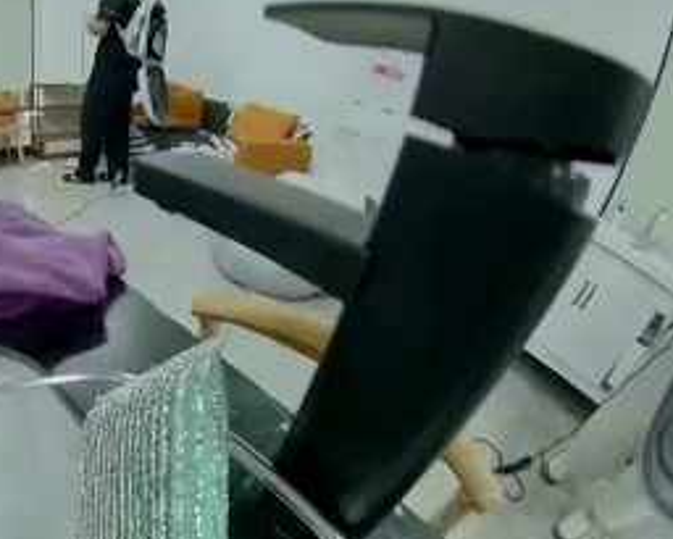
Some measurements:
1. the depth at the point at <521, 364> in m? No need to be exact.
2.2 metres
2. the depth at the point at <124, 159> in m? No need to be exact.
2.8 metres
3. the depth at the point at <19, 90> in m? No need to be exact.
3.0 metres
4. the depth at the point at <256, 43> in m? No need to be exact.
3.0 metres
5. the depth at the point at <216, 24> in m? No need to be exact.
3.2 metres
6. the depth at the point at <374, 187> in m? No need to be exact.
2.5 metres
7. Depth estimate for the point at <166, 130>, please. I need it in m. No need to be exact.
3.0 metres
